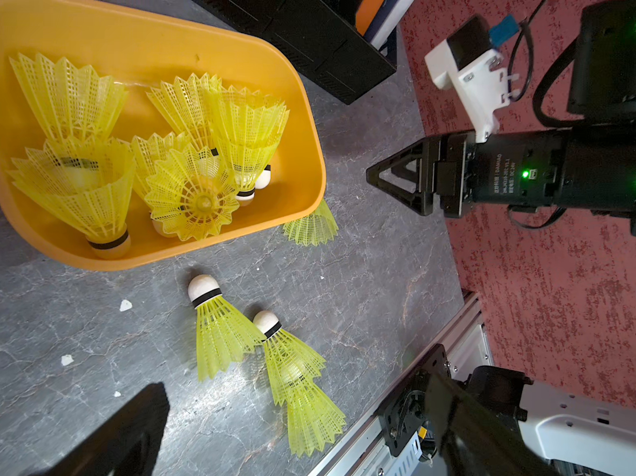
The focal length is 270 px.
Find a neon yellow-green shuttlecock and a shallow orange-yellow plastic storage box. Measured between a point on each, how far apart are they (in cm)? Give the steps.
Neon yellow-green shuttlecock: at (76, 101), depth ≈ 18.0 cm
Shallow orange-yellow plastic storage box: at (144, 47), depth ≈ 21.7 cm
Offset in the image plane ≈ 6.3 cm
Depth offset = 21.7 - 18.0 = 3.7 cm
Straight-line distance = √(offset in the image plane² + depth offset²) = √(6.3² + 3.7²) = 7.3 cm
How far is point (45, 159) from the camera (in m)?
0.176
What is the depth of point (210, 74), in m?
0.271
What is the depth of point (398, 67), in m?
0.550
